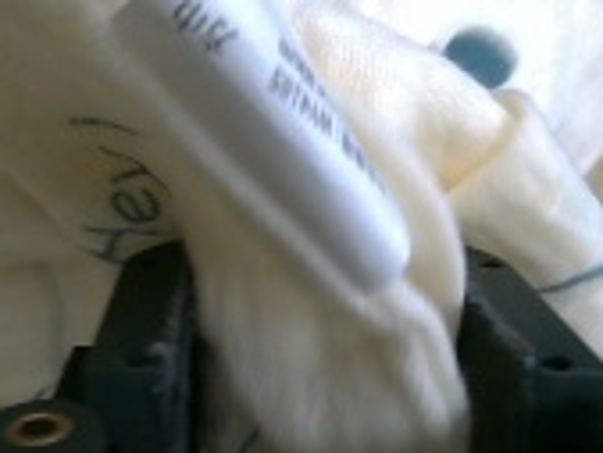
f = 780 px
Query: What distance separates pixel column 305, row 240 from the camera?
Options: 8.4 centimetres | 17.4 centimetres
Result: 8.4 centimetres
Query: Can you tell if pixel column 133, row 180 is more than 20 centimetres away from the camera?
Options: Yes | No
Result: No
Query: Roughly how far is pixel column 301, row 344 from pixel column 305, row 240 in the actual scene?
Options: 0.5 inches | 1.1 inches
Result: 0.5 inches
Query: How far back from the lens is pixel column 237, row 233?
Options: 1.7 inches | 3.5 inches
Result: 3.5 inches
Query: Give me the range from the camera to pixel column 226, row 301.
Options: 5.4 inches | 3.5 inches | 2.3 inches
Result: 3.5 inches
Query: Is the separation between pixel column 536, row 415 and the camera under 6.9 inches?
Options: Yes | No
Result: Yes
